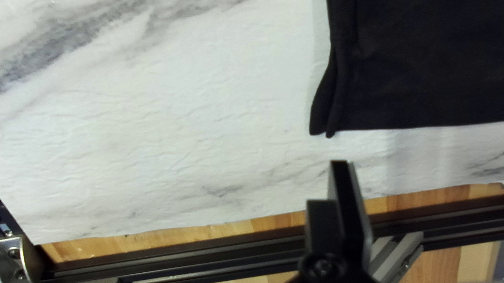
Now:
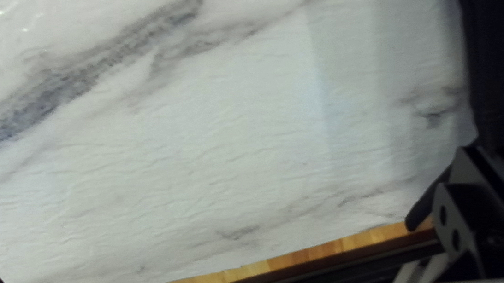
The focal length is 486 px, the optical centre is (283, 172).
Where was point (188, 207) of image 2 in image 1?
[177, 161]
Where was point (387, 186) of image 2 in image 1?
[366, 161]
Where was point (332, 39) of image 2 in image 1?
[314, 14]
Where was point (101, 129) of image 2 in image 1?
[100, 78]
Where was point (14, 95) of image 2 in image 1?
[24, 40]
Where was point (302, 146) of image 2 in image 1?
[284, 114]
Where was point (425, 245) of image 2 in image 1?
[401, 223]
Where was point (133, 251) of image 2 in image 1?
[125, 196]
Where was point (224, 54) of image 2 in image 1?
[213, 19]
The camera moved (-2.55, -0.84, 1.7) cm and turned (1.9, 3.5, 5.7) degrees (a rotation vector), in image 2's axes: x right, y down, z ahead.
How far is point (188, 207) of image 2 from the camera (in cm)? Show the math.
Match in image 1: (177, 161)
Lens distortion: small
Without the rotation = (177, 161) rotated by (-1.9, -3.5, -5.7) degrees = (146, 189)
Parallax in x = 146 - 188 = -42 px
Pixels from centre = 146 - 283 = -137 px
Depth = (focal length * move right - pixels from centre * move ahead) / parallax = (486 * (-2.55) - (-137) * 1.7) / (-42) = (-1239.3 - (-232.9)) / (-42) = -1006.4 / (-42) = 24.0 cm
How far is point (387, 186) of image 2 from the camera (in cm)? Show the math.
Match in image 1: (366, 161)
Lens distortion: small
Without the rotation = (366, 161) rotated by (-1.9, -3.5, -5.7) degrees = (335, 170)
Parallax in x = 335 - 387 = -52 px
Pixels from centre = 335 - 283 = 52 px
Depth = (focal length * move right - pixels from centre * move ahead) / parallax = (486 * (-2.55) - 52 * 1.7) / (-52) = (-1239.3 - 88.4) / (-52) = -1327.7 / (-52) = 25.5 cm
